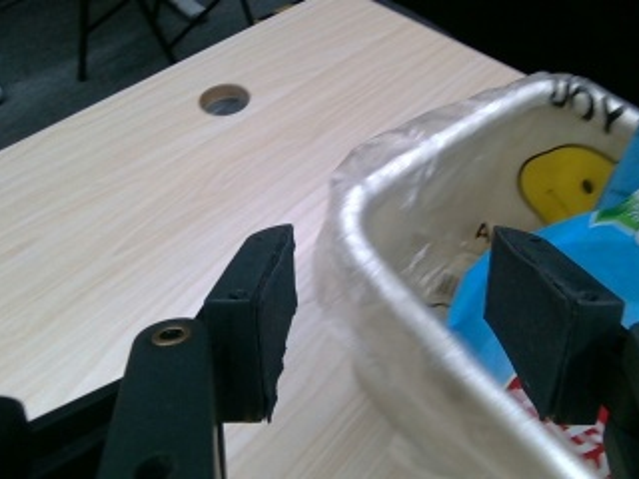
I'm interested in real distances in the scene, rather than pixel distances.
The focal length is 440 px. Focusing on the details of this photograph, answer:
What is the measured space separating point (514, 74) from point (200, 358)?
488mm

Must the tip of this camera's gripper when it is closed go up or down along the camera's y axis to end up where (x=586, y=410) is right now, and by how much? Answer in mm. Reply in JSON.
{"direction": "down", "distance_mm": 24}

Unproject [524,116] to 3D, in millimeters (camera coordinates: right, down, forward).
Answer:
(103, -62, 209)

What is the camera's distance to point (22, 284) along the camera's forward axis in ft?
1.067

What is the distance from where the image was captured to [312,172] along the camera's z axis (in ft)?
1.239

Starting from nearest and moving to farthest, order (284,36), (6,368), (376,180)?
(376,180)
(6,368)
(284,36)

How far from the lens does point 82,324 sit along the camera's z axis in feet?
0.999

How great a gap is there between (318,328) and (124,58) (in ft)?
5.293

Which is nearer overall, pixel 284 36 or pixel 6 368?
pixel 6 368

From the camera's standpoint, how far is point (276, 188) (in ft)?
1.207

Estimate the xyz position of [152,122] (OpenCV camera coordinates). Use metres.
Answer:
(-0.155, -0.110, 0.421)

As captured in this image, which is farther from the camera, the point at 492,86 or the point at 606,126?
the point at 492,86

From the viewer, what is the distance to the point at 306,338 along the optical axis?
0.291m

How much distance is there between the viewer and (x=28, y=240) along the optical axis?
347 mm

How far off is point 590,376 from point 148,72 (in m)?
1.692

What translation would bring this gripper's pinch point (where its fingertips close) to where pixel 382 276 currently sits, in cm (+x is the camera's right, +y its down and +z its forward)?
(0.2, 0.5, 3.1)

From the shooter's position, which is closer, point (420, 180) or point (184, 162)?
point (420, 180)

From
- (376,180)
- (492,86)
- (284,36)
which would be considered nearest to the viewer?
(376,180)

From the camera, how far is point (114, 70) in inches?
60.73

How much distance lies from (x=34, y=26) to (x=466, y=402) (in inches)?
83.35

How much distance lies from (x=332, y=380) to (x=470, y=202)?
14.0cm

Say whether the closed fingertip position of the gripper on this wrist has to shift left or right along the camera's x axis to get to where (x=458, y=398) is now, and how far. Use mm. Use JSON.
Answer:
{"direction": "right", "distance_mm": 23}

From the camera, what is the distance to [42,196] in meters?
0.372

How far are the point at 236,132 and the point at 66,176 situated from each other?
147 mm

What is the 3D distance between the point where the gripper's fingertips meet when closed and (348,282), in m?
0.037

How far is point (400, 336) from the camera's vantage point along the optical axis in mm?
137

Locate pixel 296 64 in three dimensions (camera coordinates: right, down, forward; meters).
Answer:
(-0.024, -0.187, 0.467)
